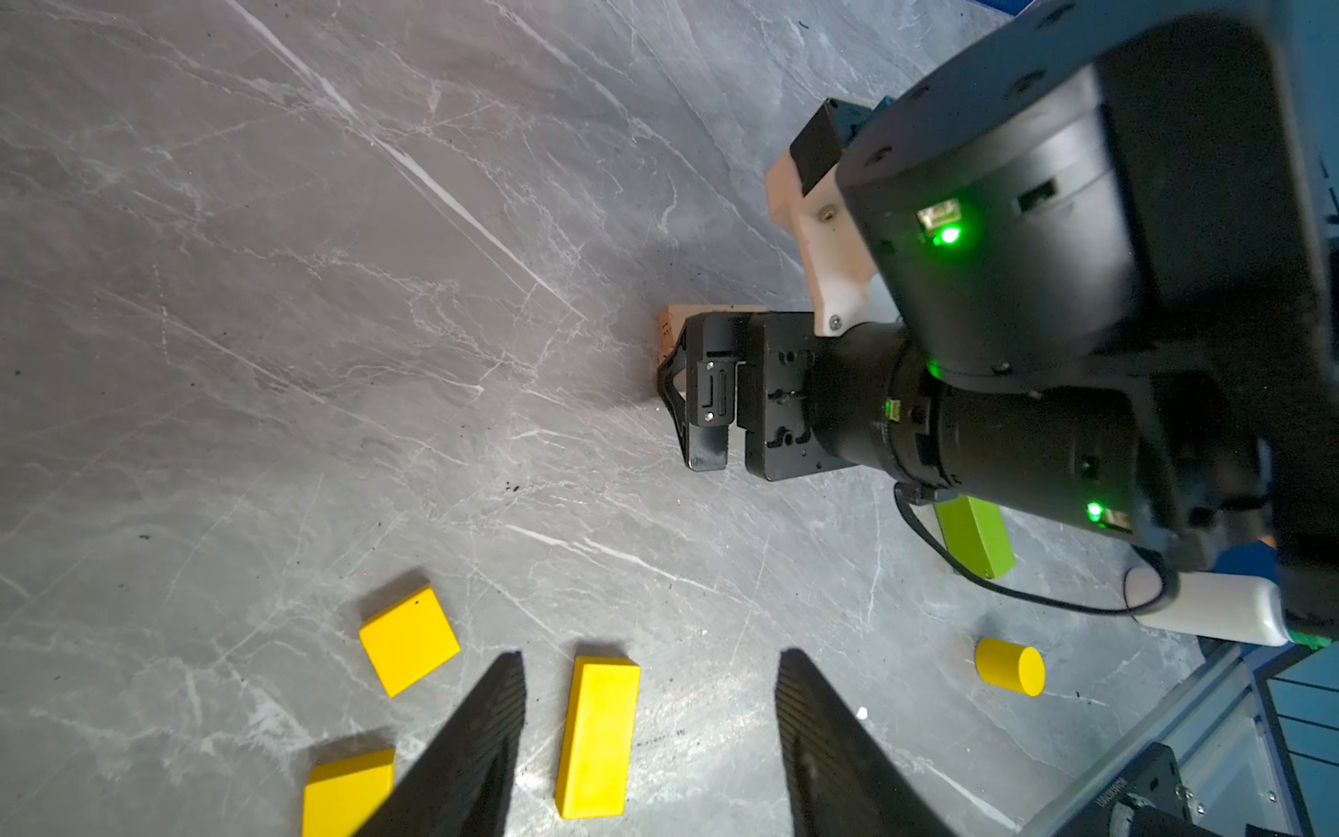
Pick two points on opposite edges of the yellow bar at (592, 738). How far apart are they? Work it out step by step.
Physical size ≈ 3.4 cm
Edges: (563, 735), (632, 743)
Size in the image = √((632 - 563)² + (743 - 735)²) = 69 px
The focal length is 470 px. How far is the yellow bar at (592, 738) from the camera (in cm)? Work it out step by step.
Depth = focal length · physical size / size in the image = 470 · 3.4 / 69 = 23.2 cm
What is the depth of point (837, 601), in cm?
31.0
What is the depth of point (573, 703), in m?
0.23
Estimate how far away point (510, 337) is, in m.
0.25
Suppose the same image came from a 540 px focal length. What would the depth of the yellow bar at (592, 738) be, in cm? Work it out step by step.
Depth = focal length · physical size / size in the image = 540 · 3.4 / 69 = 26.6 cm
